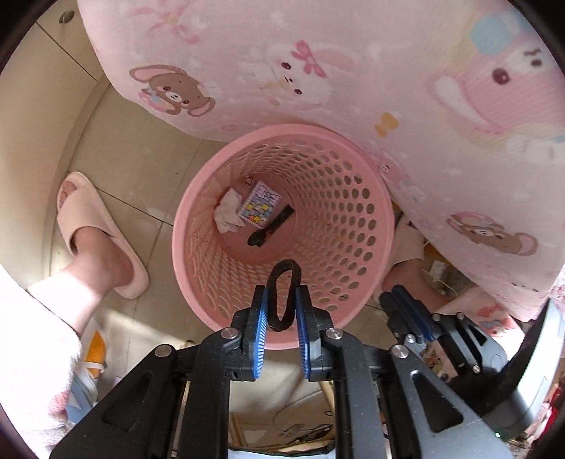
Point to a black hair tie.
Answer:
[283,294]

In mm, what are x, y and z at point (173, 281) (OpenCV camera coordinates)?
(-216, 92, 391)

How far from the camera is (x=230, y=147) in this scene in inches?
6.60

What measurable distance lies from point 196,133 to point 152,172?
0.168 meters

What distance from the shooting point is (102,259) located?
0.247 meters

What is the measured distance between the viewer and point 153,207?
1.139 ft

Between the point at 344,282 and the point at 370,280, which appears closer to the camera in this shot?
the point at 370,280

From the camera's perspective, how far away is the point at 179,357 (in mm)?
67

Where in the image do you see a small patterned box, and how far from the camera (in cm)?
[259, 208], 38.4 cm

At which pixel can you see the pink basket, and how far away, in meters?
(384, 226), 0.248 meters

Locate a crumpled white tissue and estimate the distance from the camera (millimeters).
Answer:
(227, 213), 380 millimeters

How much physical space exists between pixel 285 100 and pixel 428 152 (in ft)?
0.373

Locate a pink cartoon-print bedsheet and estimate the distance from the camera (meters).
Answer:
(353,71), 0.076 meters

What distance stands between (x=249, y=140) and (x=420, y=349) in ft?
0.714

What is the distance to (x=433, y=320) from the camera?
134 mm

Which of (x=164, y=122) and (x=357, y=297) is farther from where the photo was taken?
(x=164, y=122)

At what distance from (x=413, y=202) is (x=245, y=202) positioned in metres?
0.274

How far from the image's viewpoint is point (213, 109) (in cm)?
17.5

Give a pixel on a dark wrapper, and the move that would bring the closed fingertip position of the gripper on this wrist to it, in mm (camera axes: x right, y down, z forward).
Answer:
(278, 223), offset (-4, -59, 290)

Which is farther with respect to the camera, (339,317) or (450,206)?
(339,317)

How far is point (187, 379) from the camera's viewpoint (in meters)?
0.061

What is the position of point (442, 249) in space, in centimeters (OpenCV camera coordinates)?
(21.1, 1.8, 22.6)

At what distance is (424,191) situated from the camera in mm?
141
